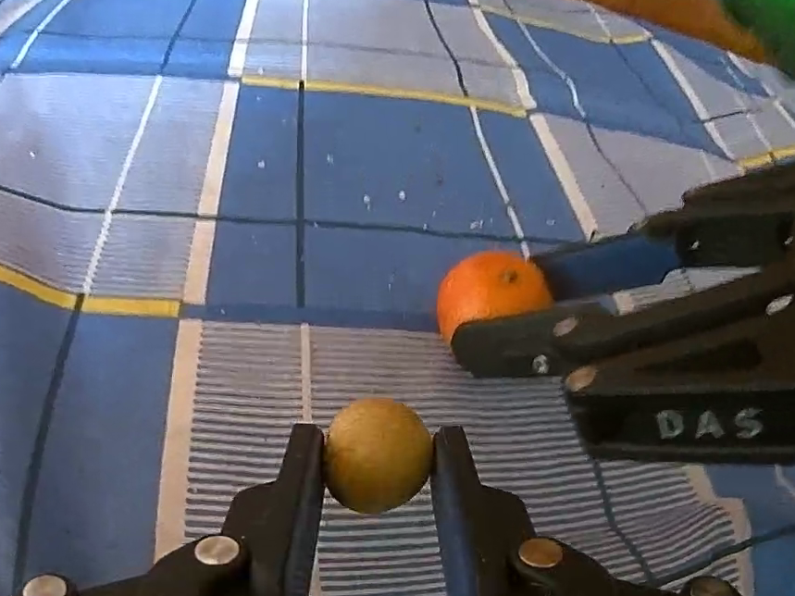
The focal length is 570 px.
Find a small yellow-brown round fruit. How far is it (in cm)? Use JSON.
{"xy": [376, 455], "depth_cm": 10.9}
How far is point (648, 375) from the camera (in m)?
0.10
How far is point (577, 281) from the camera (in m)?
0.19
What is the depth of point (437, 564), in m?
0.14
